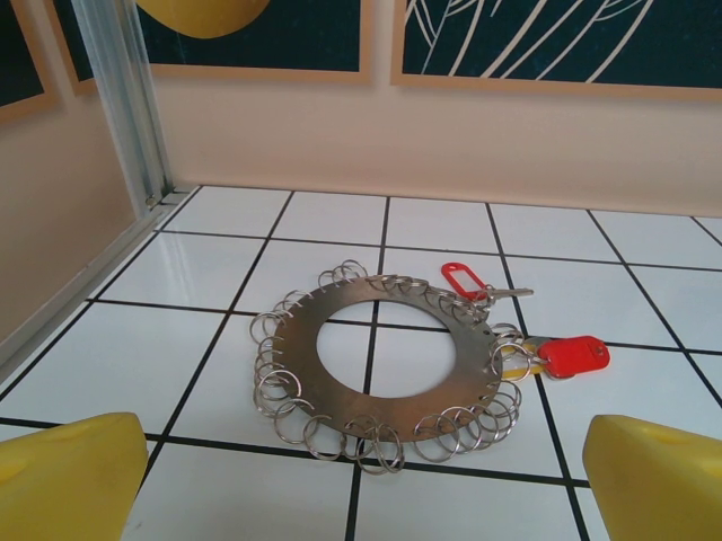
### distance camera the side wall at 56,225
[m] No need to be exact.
0.38

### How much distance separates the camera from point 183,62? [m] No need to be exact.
0.45

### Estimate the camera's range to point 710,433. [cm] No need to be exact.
23

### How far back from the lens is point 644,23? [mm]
386

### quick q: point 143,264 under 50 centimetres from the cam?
Yes

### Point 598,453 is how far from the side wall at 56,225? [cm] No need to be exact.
43

